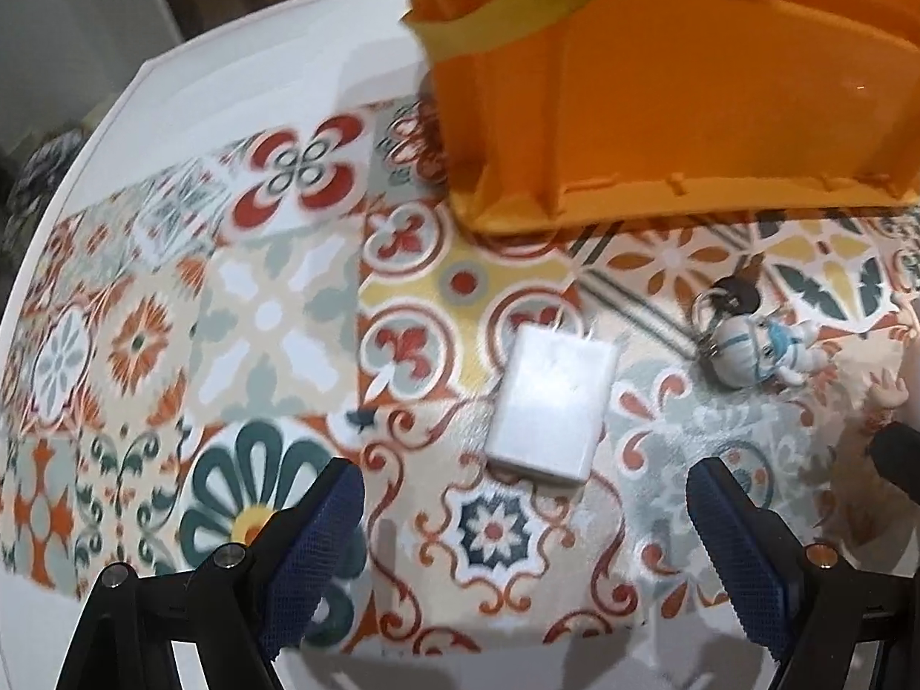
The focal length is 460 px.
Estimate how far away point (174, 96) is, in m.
0.295
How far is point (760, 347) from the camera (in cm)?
14.9
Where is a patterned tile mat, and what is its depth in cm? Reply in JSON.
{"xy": [271, 311], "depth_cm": 18.7}
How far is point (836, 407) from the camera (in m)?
0.164
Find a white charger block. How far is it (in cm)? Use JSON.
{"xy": [553, 404], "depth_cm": 14.4}
